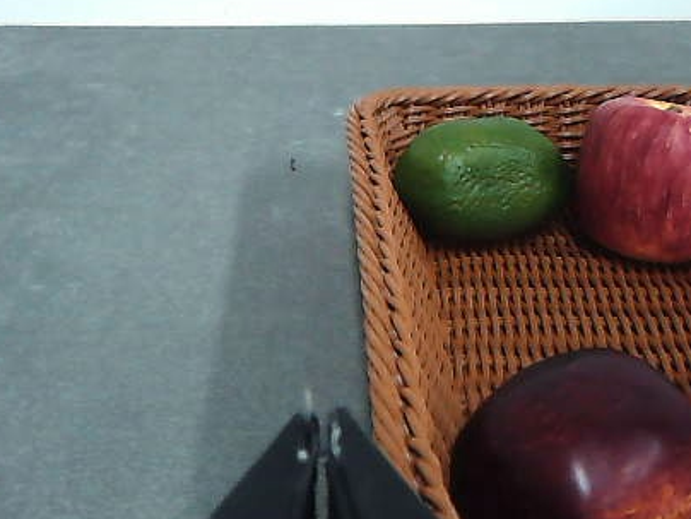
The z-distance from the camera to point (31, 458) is 28 cm.
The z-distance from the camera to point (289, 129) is 52 cm.
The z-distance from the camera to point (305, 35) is 70 cm.
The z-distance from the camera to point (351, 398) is 30 cm.
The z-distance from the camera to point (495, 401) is 21 cm.
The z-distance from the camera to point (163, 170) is 47 cm.
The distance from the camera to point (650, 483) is 19 cm.
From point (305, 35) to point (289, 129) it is 22 cm.
